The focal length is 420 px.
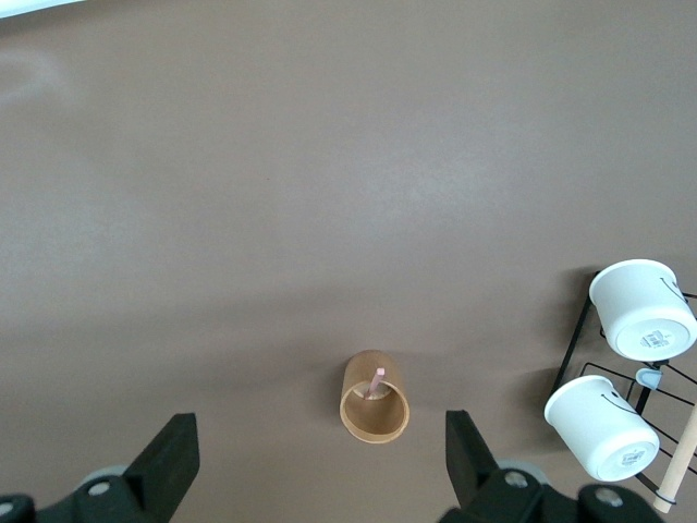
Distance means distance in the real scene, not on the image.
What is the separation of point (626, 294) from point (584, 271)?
12.7 centimetres

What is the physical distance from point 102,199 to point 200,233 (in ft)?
0.501

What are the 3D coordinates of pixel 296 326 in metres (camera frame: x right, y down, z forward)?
(-0.080, 0.093, 0.623)

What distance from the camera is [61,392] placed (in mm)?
637

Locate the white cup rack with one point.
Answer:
(644, 397)

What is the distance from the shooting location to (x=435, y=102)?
0.592 metres

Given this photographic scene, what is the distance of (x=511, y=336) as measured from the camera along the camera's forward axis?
61.8 cm

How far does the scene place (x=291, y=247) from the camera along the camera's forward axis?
0.614m

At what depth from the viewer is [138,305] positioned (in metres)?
0.625

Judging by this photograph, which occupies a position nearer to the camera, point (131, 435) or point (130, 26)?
point (130, 26)

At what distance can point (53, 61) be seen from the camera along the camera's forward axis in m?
0.598

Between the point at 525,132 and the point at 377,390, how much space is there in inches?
16.71

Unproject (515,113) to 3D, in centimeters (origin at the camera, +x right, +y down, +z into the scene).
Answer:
(23.2, -21.0, 59.0)

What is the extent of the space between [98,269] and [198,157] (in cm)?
22.5

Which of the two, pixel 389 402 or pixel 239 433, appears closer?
pixel 389 402

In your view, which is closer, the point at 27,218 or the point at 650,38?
the point at 650,38

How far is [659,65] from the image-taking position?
0.580 meters

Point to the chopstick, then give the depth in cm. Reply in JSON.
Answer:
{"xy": [376, 381], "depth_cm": 49.8}

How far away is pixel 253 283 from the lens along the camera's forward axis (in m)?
0.619
